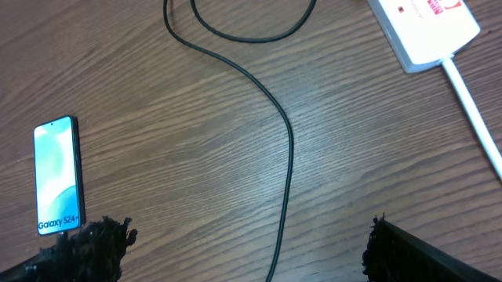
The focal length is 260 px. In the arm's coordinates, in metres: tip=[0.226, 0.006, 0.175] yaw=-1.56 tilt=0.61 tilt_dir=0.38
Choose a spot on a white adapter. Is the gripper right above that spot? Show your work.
White adapter: pixel (429, 27)
Where the gripper would land: (290, 194)
Offset right in the picture ≈ 0.133 m
Offset up in the picture ≈ 0.159 m
Picture right, in the arm's axes = (cos(yaw), sin(yaw)) = (cos(-1.56), sin(-1.56)) = (0.011, -1.000)
Picture up, in the arm's axes = (-sin(yaw), cos(yaw)) = (1.000, 0.011)
Move = offset right × picture right + offset up × picture up = 0.133 × (0.011, -1.000) + 0.159 × (1.000, 0.011) = (0.160, -0.131) m
Target = tip + move = (0.226, 0.006) + (0.160, -0.131) = (0.386, -0.125) m
Distance to move = √(0.160² + (-0.131)²) = 0.207 m
Lined up (within 0.02 m)? 0.207 ≥ 0.02, so no
